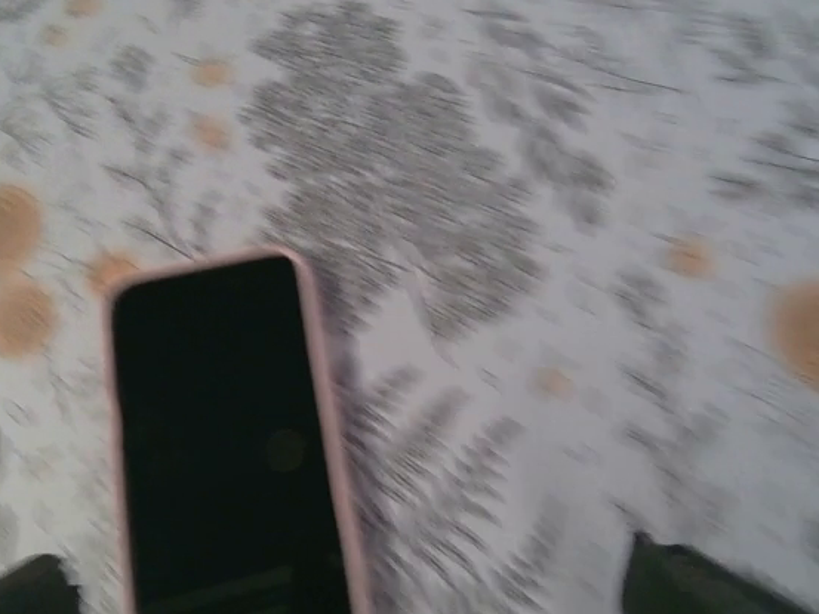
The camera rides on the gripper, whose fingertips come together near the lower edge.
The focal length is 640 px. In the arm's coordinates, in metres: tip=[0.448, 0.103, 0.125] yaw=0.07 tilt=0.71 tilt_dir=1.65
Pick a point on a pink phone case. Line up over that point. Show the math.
Pink phone case: pixel (359, 580)
Going straight down, the gripper lands at: (372, 560)
Offset right in the image ≈ -0.004 m
Offset up in the image ≈ -0.006 m
Image right, in the arm's axes = (cos(yaw), sin(yaw)) = (cos(0.07), sin(0.07)) = (0.998, 0.070)
Image up, in the arm's axes = (-sin(yaw), cos(yaw)) = (-0.070, 0.998)
Move = offset right × image right + offset up × image up = -0.004 × (0.998, 0.070) + (-0.006) × (-0.070, 0.998) = (-0.004, -0.006) m
New position = tip + move = (0.448, 0.103) + (-0.004, -0.006) = (0.444, 0.097) m
Distance to move = √((-0.004)² + (-0.006)²) = 0.007 m
Already lined up (within 0.02 m)? 0.007 < 0.02, so yes
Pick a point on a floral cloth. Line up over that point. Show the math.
Floral cloth: pixel (621, 200)
Going straight down, the gripper lands at: (372, 560)
Offset right in the image ≈ 0.091 m
Offset up in the image ≈ 0.125 m
Image right, in the arm's axes = (cos(yaw), sin(yaw)) = (cos(0.07), sin(0.07)) = (0.998, 0.070)
Image up, in the arm's axes = (-sin(yaw), cos(yaw)) = (-0.070, 0.998)
Move = offset right × image right + offset up × image up = 0.091 × (0.998, 0.070) + 0.125 × (-0.070, 0.998) = (0.082, 0.131) m
New position = tip + move = (0.448, 0.103) + (0.082, 0.131) = (0.530, 0.234) m
Distance to move = √(0.082² + 0.131²) = 0.155 m
Already lined up (within 0.02 m)? 0.155 ≥ 0.02, so no
